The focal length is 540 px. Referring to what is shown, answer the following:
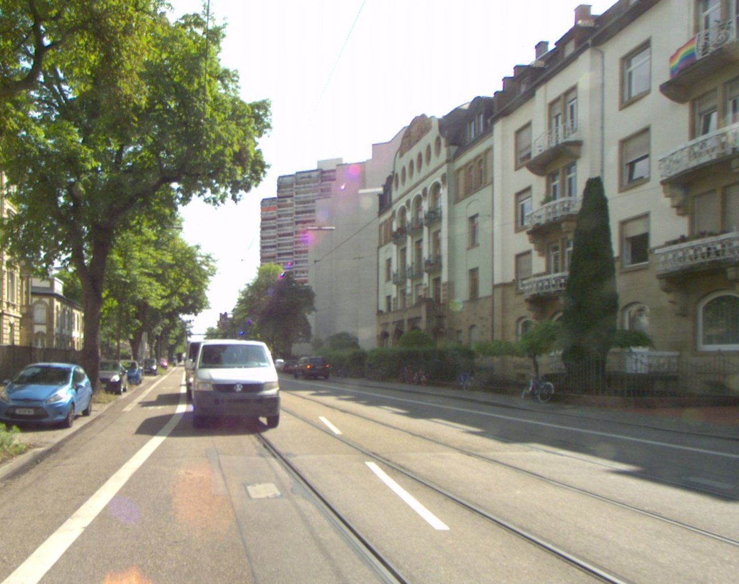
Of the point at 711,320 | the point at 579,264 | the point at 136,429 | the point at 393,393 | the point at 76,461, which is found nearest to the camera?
the point at 76,461

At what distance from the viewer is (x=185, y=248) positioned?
107 ft

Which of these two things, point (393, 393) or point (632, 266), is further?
point (632, 266)

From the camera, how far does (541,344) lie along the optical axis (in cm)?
2228

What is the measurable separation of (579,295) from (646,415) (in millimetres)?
4368

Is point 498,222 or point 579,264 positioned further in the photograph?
point 498,222

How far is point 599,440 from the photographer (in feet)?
41.8

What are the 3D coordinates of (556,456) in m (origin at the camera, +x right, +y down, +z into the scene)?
(3.01, 2.87, 10.12)

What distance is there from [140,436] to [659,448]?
10.3m

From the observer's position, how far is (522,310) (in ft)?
109

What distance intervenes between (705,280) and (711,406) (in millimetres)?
5645

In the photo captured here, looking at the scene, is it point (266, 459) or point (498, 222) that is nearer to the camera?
point (266, 459)

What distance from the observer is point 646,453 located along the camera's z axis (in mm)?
11076

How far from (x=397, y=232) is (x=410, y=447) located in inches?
1529

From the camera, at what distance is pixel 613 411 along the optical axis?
18.3 meters

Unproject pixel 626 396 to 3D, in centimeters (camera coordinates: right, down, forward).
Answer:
(789, 355, 2011)

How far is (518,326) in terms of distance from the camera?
33681 millimetres

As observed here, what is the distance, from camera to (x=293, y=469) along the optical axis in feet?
25.4

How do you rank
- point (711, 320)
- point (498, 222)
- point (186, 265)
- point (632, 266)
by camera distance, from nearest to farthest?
point (711, 320) < point (632, 266) < point (186, 265) < point (498, 222)

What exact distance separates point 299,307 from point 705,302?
4656 centimetres

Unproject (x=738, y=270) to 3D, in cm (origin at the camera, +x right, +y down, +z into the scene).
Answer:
(1095, -43, 2087)

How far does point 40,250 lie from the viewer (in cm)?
1866

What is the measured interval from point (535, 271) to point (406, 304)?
17.2 meters
